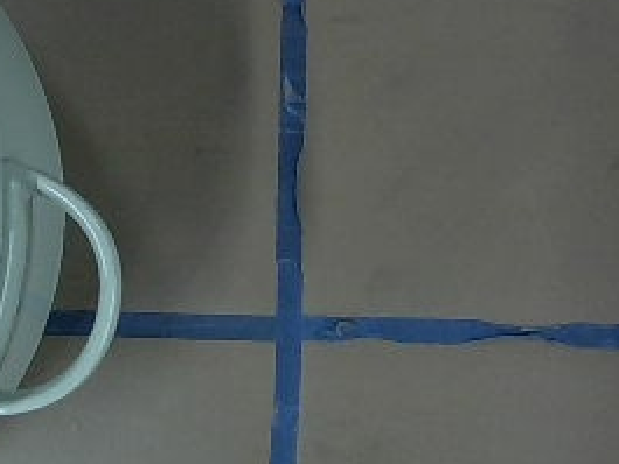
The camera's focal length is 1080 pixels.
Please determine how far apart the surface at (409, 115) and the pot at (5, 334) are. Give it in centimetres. Just about 18.0 centimetres.
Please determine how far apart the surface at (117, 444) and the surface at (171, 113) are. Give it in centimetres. Just about 13.0 centimetres.
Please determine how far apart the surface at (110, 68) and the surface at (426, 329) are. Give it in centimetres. Just about 15.7 centimetres.
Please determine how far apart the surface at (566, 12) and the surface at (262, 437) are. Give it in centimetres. Just about 19.9 centimetres.
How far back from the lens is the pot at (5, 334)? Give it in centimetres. Around 31.8 centimetres.
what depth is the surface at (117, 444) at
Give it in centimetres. It's about 41.2 centimetres away.
